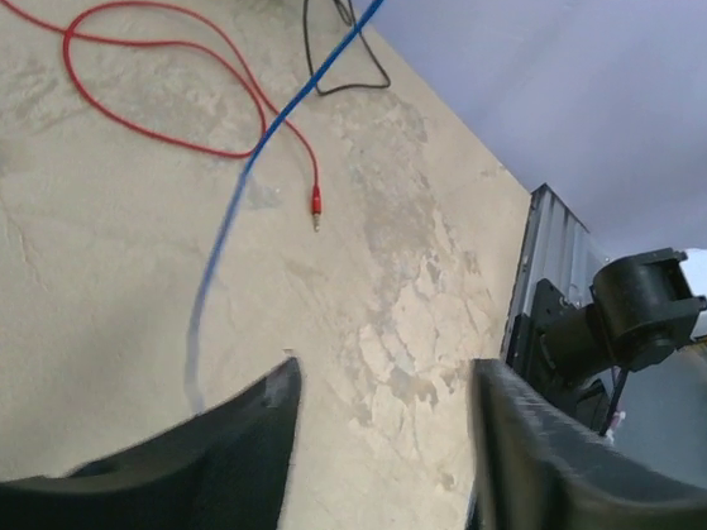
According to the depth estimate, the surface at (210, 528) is 8.6 cm from the camera.
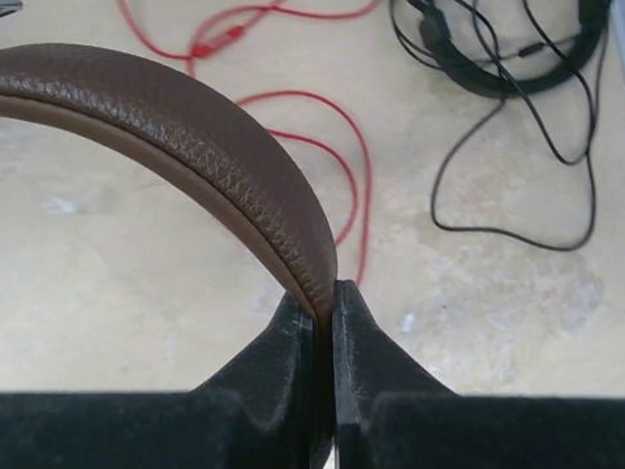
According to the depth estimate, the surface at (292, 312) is 11.8 cm from the camera.
